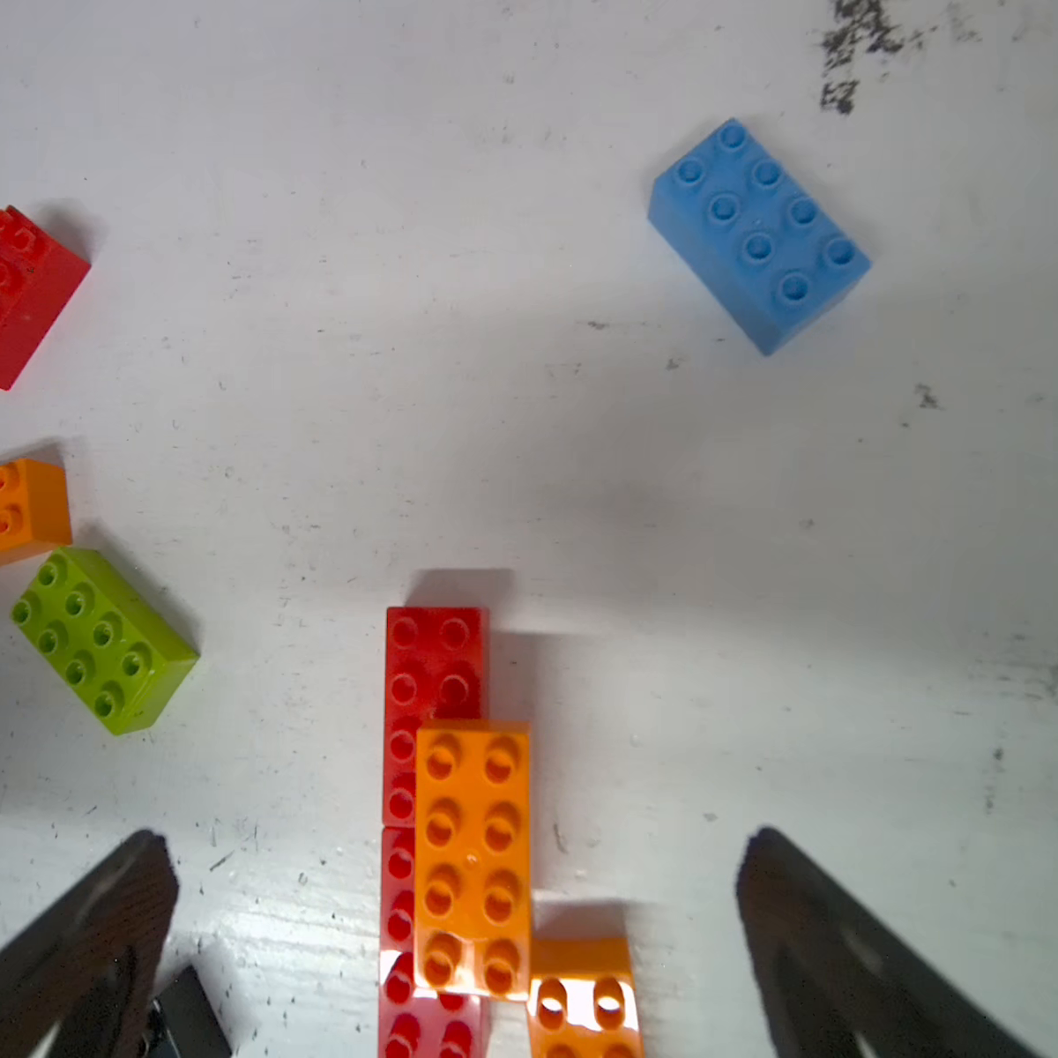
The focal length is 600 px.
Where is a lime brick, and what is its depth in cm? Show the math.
Position in the image: (104, 641)
Edge pixels: (37, 573), (165, 704)
Span in pixels = √((165 − 37)² + (704 − 573)²) = 183 px
True span ≈ 6.6 cm
Depth = focal length × true span / span in pixels = 600 × 6.6 / 183 = 21.6 cm
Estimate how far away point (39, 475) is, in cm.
23.6
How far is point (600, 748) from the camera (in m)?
0.194
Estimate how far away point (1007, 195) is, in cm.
19.0
